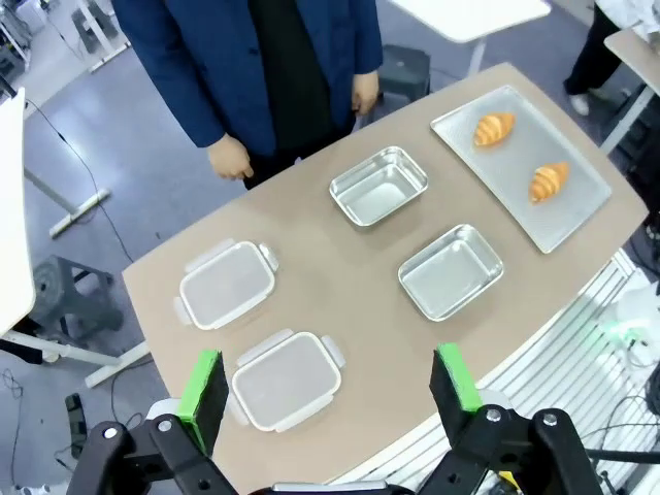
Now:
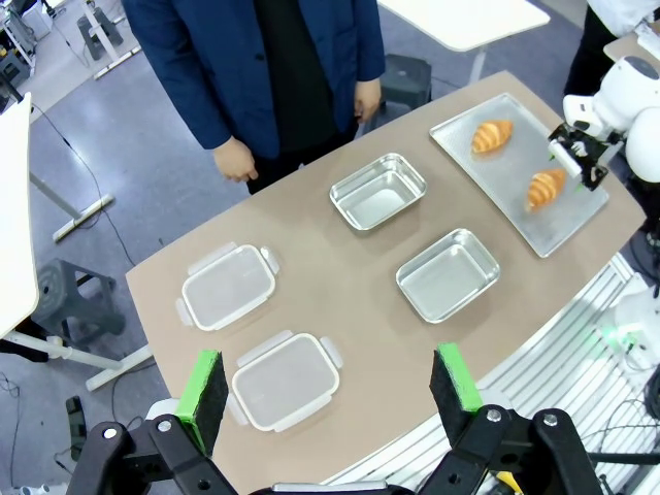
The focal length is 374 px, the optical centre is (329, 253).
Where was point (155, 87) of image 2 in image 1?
[150, 79]
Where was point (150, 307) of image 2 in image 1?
[147, 306]
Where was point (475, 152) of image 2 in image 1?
[477, 145]
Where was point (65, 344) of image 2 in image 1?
[63, 342]
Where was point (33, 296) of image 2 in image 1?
[30, 295]
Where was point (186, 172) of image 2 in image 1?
[182, 166]
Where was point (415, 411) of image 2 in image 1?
[415, 410]
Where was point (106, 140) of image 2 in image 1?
[102, 134]
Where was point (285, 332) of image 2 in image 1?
[285, 331]
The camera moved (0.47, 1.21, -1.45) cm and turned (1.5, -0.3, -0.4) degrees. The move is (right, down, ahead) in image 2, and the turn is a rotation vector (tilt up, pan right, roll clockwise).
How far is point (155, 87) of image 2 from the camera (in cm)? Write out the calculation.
In image 1: (150, 79)
Lens distortion: too large to triangulate
Depth ~ 237.4 cm
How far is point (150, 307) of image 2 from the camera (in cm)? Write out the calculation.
In image 1: (147, 306)
Lens distortion: too large to triangulate
Depth ~ 75.0 cm
